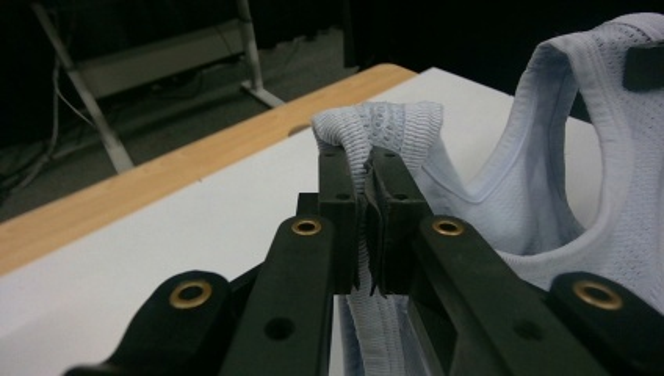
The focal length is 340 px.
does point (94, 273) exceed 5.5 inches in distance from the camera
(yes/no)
Yes
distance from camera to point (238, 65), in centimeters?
The camera is 215.7 centimeters from point (238, 65).
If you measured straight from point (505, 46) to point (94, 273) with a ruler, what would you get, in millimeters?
Around 1285 millimeters.
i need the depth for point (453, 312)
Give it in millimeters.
Estimated at 59 millimeters.
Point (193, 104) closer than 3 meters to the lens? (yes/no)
Yes
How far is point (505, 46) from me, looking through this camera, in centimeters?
I'd estimate 113.8 centimeters.
